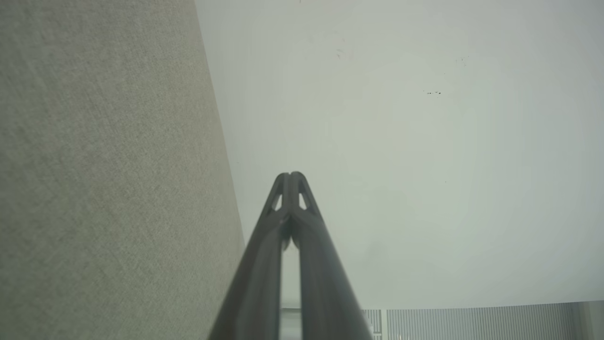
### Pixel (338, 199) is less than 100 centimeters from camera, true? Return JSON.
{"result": true}

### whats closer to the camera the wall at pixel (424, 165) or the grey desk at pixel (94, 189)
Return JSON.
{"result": "grey desk"}

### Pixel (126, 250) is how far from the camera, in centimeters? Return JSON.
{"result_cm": 18.0}

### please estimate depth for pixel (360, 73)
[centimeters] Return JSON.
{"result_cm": 57.2}

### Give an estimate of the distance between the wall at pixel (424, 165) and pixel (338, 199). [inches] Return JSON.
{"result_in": 11.7}

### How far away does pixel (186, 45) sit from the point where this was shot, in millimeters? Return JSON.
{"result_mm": 279}

